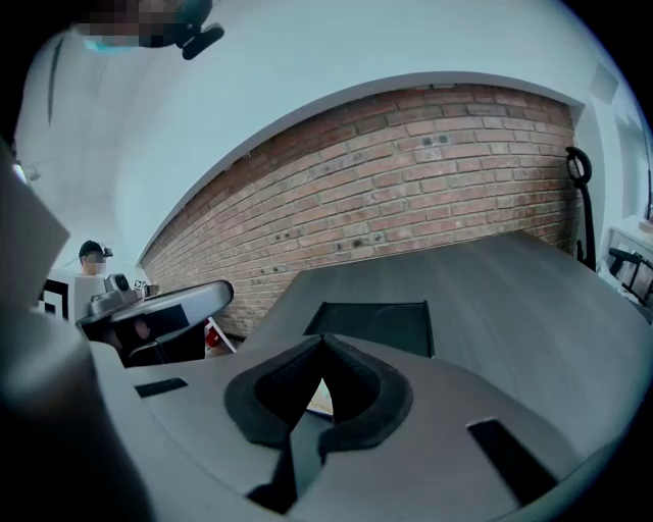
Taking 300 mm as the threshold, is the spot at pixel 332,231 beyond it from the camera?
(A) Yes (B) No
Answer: A
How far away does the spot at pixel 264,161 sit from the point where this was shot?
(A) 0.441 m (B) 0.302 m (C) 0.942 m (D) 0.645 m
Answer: D
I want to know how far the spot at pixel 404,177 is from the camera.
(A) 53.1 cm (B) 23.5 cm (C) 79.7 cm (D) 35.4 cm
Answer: A
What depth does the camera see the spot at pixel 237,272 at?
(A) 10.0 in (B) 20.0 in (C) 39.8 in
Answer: C
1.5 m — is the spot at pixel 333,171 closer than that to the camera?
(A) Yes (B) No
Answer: A
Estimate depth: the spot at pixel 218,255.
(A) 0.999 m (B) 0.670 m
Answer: A
